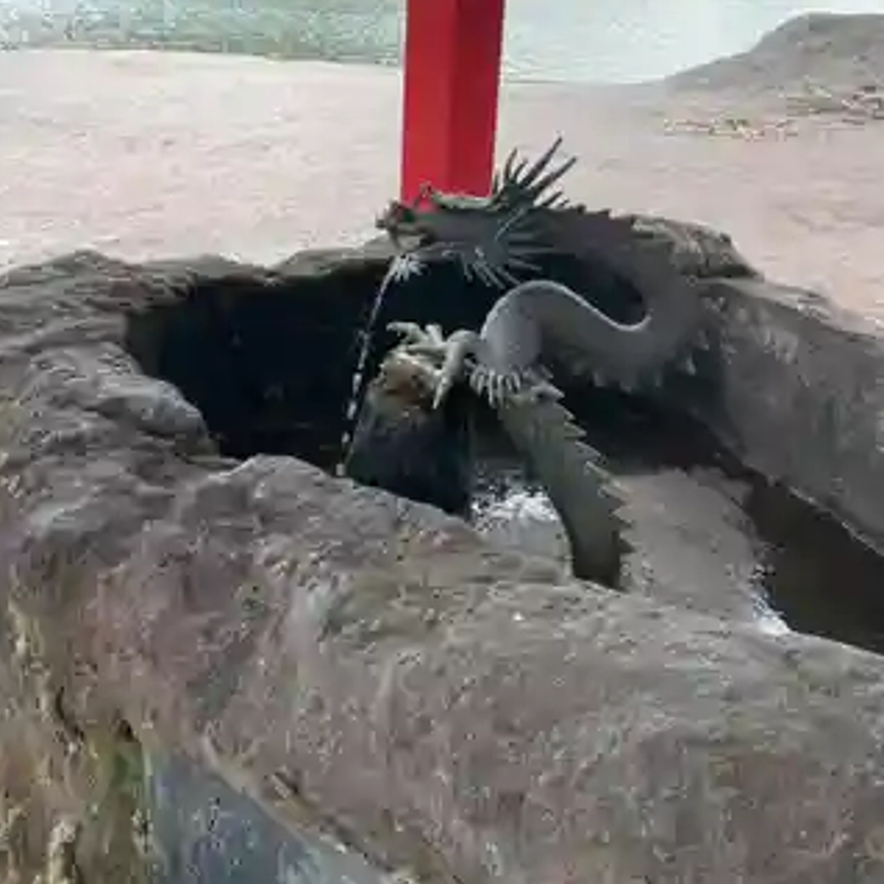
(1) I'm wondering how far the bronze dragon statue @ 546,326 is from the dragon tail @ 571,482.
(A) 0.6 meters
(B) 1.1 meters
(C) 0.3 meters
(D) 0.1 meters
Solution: (C)
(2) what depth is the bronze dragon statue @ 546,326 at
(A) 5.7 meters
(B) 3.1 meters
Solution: (B)
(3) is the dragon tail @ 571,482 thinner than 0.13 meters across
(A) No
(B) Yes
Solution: (B)
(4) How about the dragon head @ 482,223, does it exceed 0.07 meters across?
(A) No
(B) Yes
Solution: (B)
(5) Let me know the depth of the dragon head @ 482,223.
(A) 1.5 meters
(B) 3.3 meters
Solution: (B)
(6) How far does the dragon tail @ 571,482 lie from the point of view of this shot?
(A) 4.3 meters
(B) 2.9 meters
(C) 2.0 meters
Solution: (B)
